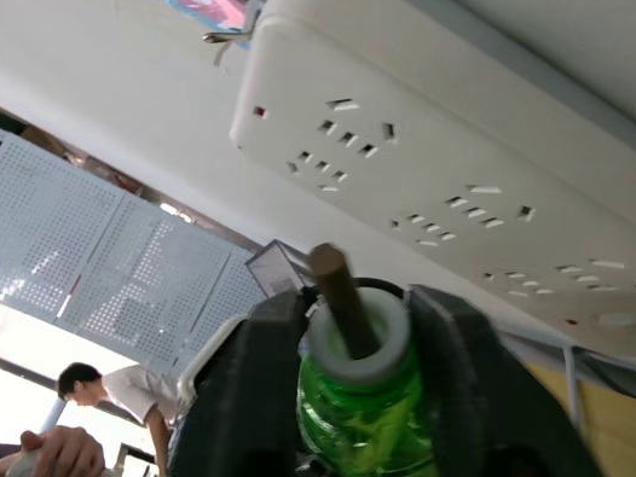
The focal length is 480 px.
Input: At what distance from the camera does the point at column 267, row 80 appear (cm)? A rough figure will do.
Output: 12
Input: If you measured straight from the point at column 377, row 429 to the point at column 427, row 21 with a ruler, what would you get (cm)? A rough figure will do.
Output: 8
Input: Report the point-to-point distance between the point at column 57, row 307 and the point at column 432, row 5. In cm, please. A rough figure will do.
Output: 139
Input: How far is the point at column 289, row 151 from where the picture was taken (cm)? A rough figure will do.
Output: 15
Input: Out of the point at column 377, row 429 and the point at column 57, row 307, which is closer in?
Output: point at column 377, row 429
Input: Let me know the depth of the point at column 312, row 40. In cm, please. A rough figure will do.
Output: 10
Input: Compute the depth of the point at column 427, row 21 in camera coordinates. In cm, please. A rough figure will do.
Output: 9
